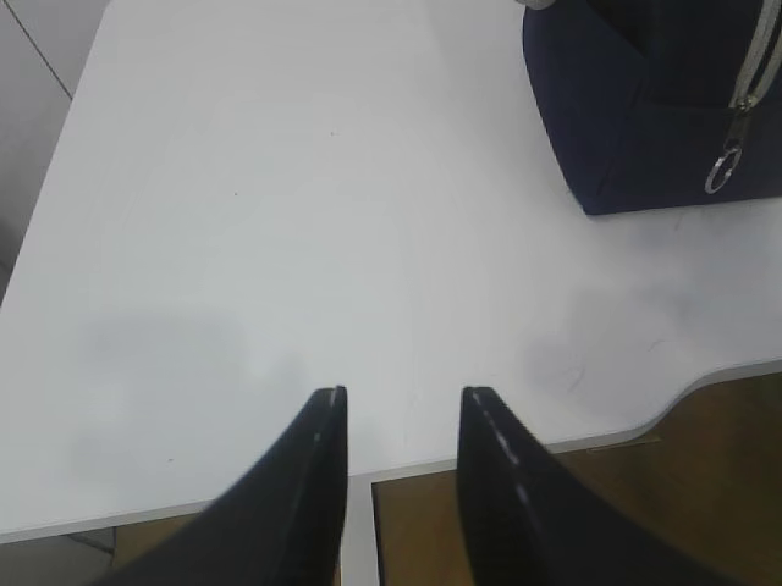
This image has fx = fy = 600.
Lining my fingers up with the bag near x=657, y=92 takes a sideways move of 133 mm right.
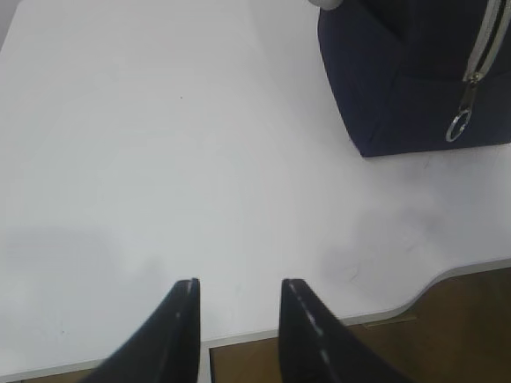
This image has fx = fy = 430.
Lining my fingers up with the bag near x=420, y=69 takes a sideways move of 132 mm right.
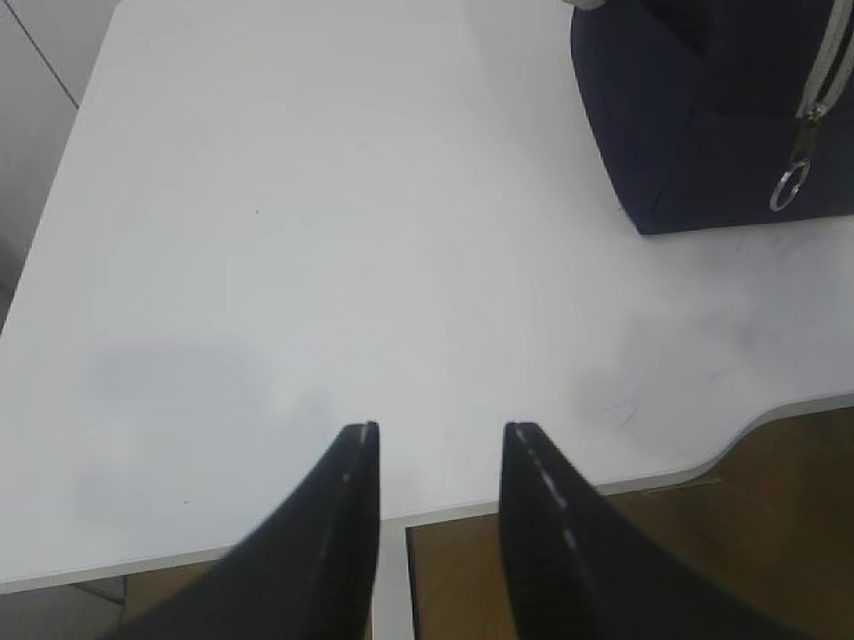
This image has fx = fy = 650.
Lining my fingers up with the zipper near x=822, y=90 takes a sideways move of 178 mm right.
